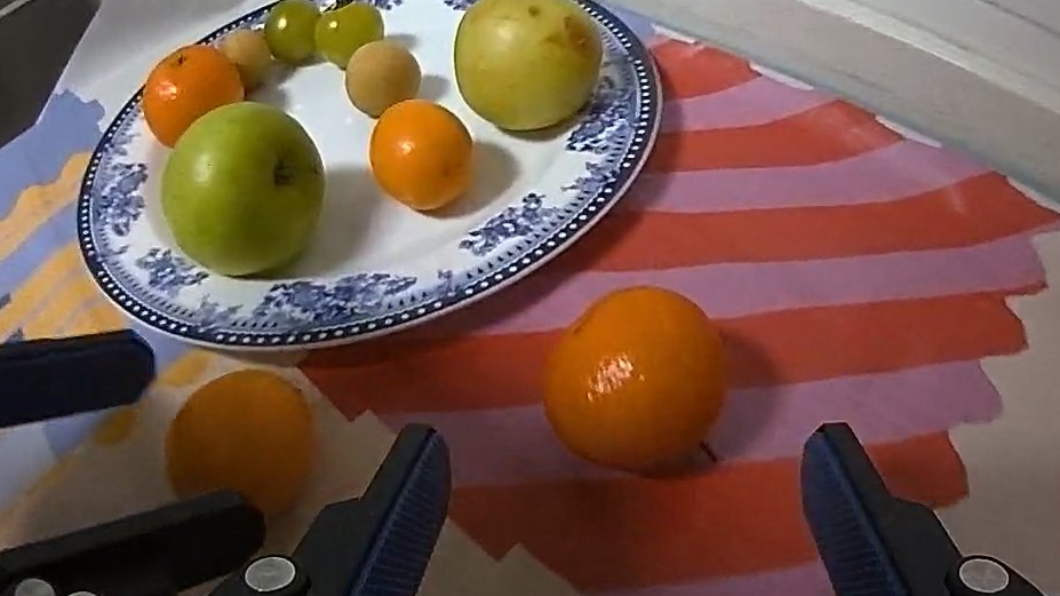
Which direction of camera yaw, left or right, would bring the striped cloth near (x=859, y=260) closer to the middle of the image?
(A) left (B) right
B
If a pan meant to centre the green fruit near (x=244, y=177) went the right way but far too far, which edge of the view would the green fruit near (x=244, y=177) drift toward, left or right?
(A) left (B) right
B
If a plate must go to the left of both the small orange near (x=637, y=374) and the green fruit near (x=244, y=177) in the image, which one must it go beside, the green fruit near (x=244, y=177) or the small orange near (x=637, y=374)?
(A) the small orange (B) the green fruit
B
